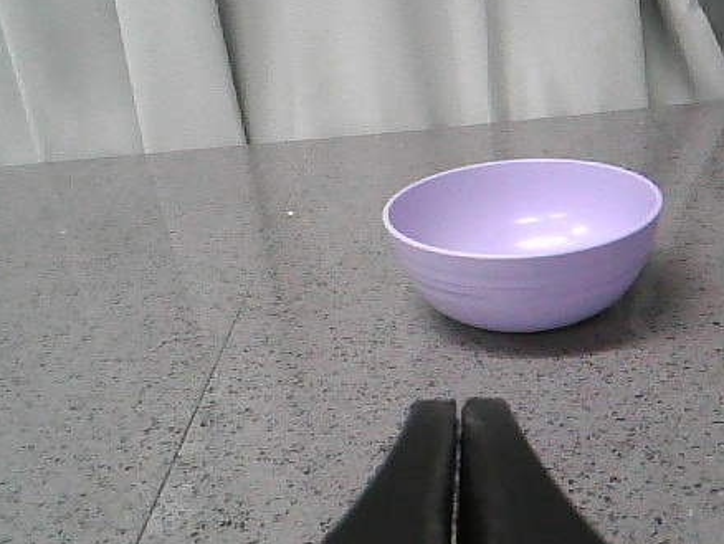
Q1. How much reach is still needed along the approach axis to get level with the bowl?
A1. about 32.1 cm

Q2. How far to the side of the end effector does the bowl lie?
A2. right 4.0 cm

